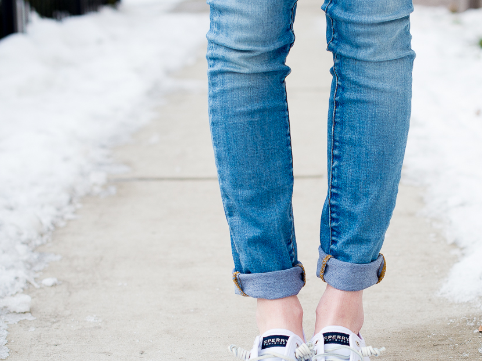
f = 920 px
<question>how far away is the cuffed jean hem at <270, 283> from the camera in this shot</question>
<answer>roughly 1.27 m</answer>
